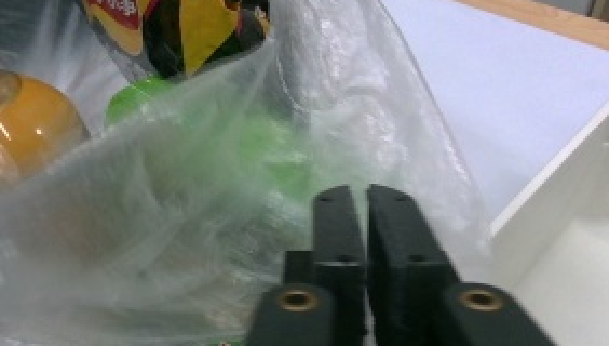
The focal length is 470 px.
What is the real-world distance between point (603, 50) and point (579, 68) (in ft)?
0.117

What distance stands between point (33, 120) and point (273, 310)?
0.146m

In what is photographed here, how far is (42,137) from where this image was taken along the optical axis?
0.172 metres

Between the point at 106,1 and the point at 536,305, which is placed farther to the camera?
the point at 536,305

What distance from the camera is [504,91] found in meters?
0.365

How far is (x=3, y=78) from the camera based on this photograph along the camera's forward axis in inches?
6.71

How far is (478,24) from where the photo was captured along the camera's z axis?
44.4 cm

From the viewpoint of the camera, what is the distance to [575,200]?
9.55 inches

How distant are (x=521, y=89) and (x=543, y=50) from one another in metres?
0.064

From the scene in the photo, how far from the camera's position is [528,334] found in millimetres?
59

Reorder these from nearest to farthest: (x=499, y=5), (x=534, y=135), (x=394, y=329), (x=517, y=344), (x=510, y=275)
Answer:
(x=517, y=344)
(x=394, y=329)
(x=510, y=275)
(x=534, y=135)
(x=499, y=5)

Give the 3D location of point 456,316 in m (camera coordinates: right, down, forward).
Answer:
(0.021, 0.020, 0.063)

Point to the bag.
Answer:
(186, 228)

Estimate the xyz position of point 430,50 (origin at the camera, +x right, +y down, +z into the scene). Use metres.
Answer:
(0.113, -0.108, 0.419)

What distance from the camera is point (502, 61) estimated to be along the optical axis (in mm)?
395

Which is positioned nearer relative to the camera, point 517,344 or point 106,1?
point 517,344

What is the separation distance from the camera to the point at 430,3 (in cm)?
48.5

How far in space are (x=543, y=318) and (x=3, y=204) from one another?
0.782 ft
